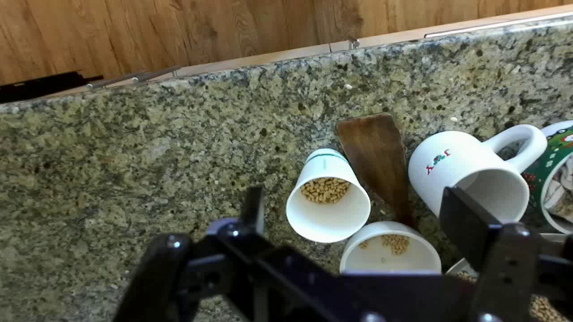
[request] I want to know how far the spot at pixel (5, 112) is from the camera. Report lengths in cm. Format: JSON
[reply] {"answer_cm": 47.6}
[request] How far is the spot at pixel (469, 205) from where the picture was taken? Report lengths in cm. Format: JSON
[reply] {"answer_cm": 13.6}
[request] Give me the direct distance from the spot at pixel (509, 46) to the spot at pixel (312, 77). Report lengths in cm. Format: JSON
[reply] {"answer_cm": 22.8}
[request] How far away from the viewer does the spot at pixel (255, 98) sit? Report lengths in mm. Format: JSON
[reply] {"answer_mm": 427}
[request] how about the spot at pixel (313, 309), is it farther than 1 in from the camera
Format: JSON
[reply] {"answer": true}
